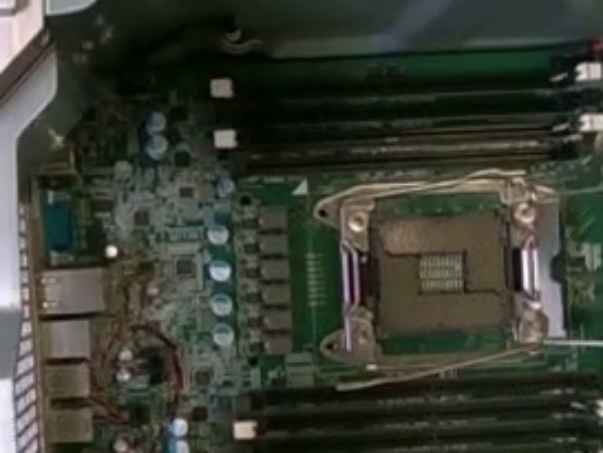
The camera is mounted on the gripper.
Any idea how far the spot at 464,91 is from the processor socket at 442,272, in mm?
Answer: 75mm
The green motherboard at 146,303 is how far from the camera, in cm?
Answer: 35.3cm
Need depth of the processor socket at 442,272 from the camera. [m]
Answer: 0.369m
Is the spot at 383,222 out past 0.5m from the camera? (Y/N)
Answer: N
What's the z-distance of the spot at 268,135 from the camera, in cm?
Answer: 36.1cm
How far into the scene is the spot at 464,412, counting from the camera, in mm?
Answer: 366mm
